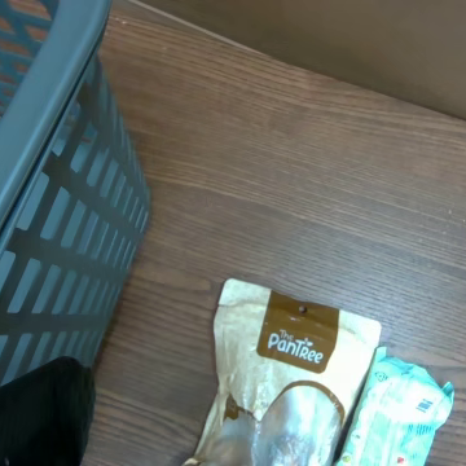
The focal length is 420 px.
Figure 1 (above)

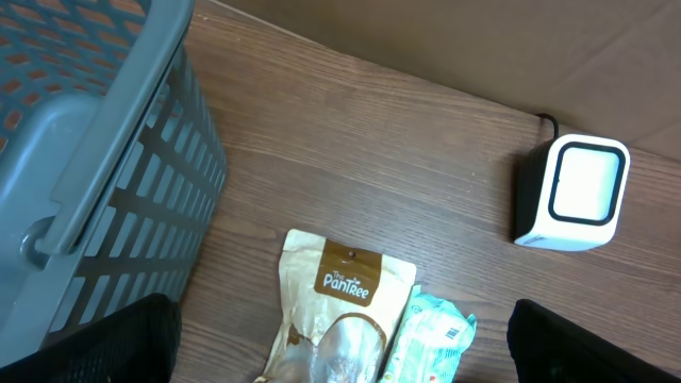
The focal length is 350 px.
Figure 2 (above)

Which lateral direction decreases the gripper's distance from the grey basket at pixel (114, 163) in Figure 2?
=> left
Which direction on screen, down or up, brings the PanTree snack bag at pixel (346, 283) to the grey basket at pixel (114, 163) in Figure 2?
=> up
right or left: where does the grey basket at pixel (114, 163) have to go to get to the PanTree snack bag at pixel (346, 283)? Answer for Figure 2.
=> right
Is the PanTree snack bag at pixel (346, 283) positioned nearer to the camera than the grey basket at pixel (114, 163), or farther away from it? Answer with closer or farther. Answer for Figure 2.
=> farther
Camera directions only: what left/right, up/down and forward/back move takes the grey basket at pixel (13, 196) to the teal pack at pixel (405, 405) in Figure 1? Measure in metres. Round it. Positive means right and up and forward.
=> (+0.20, -0.17, +0.22)
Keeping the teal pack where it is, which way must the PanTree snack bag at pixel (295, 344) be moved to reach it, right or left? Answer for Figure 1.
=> right
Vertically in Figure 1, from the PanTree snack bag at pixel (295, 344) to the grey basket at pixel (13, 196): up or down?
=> up
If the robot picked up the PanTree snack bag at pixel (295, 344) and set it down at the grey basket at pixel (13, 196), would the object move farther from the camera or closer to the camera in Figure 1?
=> closer
